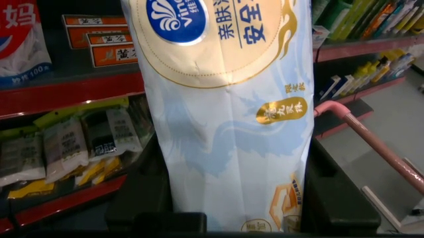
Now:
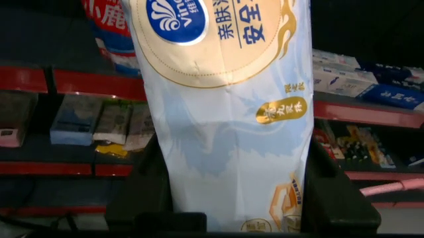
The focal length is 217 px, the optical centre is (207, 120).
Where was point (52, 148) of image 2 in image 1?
out of view
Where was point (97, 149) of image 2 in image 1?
[9, 197]
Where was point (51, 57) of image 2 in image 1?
out of view
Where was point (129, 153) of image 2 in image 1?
[56, 184]
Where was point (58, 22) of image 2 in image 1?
out of view
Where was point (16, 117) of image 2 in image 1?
out of view
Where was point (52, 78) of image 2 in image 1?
out of view
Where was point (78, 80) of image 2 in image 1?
out of view
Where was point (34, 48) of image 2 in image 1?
out of view
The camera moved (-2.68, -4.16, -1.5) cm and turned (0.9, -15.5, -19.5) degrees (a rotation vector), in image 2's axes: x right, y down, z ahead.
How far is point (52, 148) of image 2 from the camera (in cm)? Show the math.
In image 1: out of view, so can't triangulate
Estimated depth ≈ 69.1 cm
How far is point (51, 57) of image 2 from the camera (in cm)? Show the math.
In image 1: out of view, so can't triangulate
Estimated depth ≈ 36.3 cm
